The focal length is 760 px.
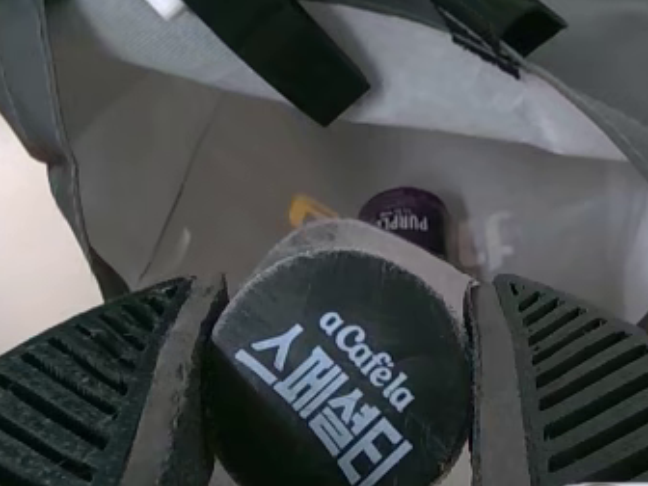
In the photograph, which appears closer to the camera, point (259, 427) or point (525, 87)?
point (259, 427)

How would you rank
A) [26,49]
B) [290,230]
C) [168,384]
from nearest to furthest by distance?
[168,384] < [26,49] < [290,230]

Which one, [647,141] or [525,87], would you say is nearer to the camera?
[647,141]

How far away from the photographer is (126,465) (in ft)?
0.263

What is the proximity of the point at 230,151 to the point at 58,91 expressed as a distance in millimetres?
195

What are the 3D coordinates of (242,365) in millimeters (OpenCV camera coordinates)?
(-11, 17, 104)

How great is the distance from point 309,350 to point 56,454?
3.4 cm

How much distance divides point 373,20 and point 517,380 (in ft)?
0.628

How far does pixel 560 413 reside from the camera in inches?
3.25

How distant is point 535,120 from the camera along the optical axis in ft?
0.848

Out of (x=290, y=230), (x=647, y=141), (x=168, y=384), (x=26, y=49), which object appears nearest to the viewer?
(x=168, y=384)

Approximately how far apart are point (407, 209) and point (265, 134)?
0.115 metres

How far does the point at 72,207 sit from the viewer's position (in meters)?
0.264

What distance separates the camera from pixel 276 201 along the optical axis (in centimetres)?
45.6

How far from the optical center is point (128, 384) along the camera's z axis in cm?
9.3

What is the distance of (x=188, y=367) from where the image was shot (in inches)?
3.83

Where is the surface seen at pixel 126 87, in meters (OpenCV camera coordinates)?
(-0.077, -0.061, 0.306)

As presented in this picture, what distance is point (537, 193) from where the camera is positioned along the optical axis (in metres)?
0.461

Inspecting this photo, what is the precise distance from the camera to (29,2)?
0.819 ft

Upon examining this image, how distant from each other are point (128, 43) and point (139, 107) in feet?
0.196

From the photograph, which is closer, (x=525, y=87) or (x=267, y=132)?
(x=525, y=87)

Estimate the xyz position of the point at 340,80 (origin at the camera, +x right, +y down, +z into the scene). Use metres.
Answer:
(0.006, -0.054, 0.254)
